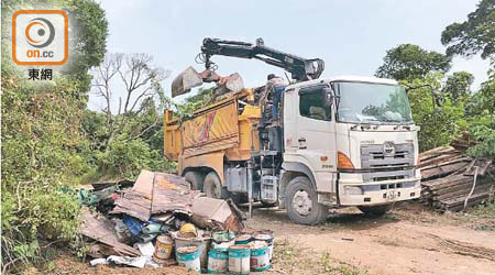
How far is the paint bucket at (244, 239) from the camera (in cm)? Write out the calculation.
Opposite edges: (234, 239), (252, 238)
True size ≈ 21.7 cm
Size in pixels = √((252 - 234)² + (239 - 238)²) = 18 px
Focal length ≈ 410 px
Depth = focal length × true size / size in pixels = 410 × 21.7 / 18 = 494.3 cm
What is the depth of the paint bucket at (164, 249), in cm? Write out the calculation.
Opposite edges: (163, 234), (163, 261)
True size ≈ 31.9 cm
Size in pixels = 261 - 234 = 27 px
Depth = focal length × true size / size in pixels = 410 × 31.9 / 27 = 484.4 cm
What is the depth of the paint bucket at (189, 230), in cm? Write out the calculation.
Opposite edges: (179, 230), (197, 230)
True size ≈ 22.5 cm
Size in pixels = 197 - 179 = 18 px
Depth = focal length × true size / size in pixels = 410 × 22.5 / 18 = 512.5 cm
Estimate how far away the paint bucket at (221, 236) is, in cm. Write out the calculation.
Opposite edges: (211, 237), (235, 236)
True size ≈ 29.4 cm
Size in pixels = √((235 - 211)² + (237 - 236)²) = 24 px
Depth = focal length × true size / size in pixels = 410 × 29.4 / 24 = 502.2 cm
